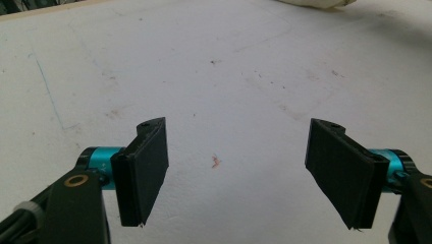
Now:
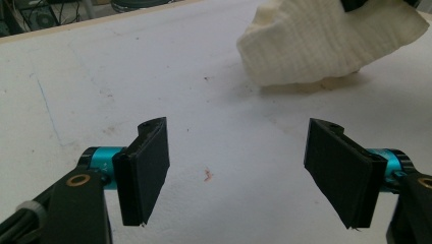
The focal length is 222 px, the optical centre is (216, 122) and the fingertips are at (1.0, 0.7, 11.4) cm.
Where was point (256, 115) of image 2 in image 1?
[265, 101]
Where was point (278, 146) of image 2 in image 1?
[288, 134]
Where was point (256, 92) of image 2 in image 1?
[265, 77]
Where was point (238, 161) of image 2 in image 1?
[247, 147]
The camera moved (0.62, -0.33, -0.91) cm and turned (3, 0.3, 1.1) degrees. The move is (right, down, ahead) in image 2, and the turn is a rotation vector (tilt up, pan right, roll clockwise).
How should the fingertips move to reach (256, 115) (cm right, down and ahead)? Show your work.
In image 1: (265, 101)
Lens distortion: small
Without the rotation = (265, 101) rotated by (-3, -0.3, -1.1) degrees = (263, 112)
Parallax in x = 263 − 256 = 7 px, too small to triangulate
Depth ≈ 23.7 cm
Right of the camera = (x − centre x) × depth ÷ focal length = (256 − 216) × 23.7 ÷ 222 = 4.3 cm
Down from the camera = (y − centre y) × depth ÷ focal length = (115 − 122) × 23.7 ÷ 222 = -0.7 cm
From the fingertips = (right, down, depth) − fingertips = (4.3, -0.7, 23.7) − (1.0, 0.7, 11.4) = (3.3, -1.4, 12.3) cm
Would the fingertips close on that exact spot? no
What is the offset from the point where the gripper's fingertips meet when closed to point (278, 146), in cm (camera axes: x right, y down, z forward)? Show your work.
In image 1: (288, 134)
Lens distortion: small
Without the rotation = (288, 134) rotated by (-3, -0.3, -1.1) degrees = (287, 144)
Parallax in x = 287 − 278 = 9 px, too small to triangulate
Depth ≈ 20.8 cm
Right of the camera = (x − centre x) × depth ÷ focal length = (278 − 216) × 20.8 ÷ 222 = 5.8 cm
Down from the camera = (y − centre y) × depth ÷ focal length = (146 − 122) × 20.8 ÷ 222 = 2.2 cm
From the fingertips = (right, down, depth) − fingertips = (5.8, 2.2, 20.8) − (1.0, 0.7, 11.4) = (4.8, 1.5, 9.4) cm
Would the fingertips close on that exact spot? no
